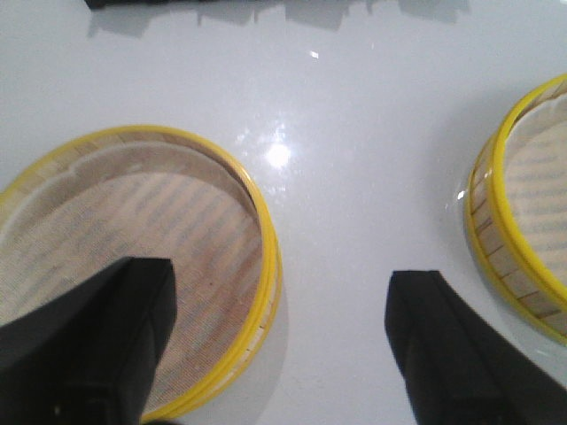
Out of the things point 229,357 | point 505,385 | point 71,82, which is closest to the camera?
point 505,385

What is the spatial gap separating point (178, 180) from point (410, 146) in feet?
0.683

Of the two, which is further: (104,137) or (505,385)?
(104,137)

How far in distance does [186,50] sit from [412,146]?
25.2cm

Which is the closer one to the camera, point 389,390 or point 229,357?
point 229,357

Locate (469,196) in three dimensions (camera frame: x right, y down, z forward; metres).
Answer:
(0.150, 0.003, 0.352)

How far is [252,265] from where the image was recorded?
338 mm

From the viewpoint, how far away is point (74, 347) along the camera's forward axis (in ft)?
0.259

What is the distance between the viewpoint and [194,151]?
14.40 inches

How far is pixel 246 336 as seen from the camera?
0.285 m

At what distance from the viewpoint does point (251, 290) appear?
12.99 inches

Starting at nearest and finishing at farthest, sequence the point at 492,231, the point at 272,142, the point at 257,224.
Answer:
the point at 492,231 → the point at 257,224 → the point at 272,142

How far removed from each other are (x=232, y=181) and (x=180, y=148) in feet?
0.186

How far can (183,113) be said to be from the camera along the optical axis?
426mm

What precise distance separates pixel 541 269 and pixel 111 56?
0.435 meters

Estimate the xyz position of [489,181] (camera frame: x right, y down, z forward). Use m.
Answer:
(0.147, -0.008, 0.313)

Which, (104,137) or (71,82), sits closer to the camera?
(104,137)

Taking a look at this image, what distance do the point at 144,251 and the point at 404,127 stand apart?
253 mm

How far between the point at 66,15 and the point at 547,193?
1.679 ft

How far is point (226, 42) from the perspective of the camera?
1.501 feet

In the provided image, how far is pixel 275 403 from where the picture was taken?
0.318m

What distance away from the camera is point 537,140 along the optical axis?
35.0 centimetres

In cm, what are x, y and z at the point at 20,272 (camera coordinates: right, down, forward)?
(-21.1, 6.4, 35.1)
